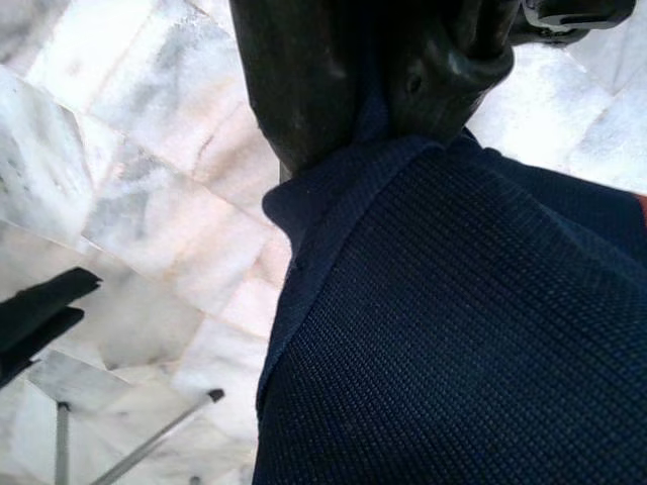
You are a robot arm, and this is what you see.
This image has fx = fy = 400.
So how far away from us is point (x=356, y=321) in this picture?
The depth is 2.5 inches.
If I drew a straight line from point (x=284, y=411) to point (x=356, y=321), how long would it be?
My estimate is 0.8 inches.
which is nearer, point (x=540, y=85) or point (x=39, y=171)
That's point (x=540, y=85).
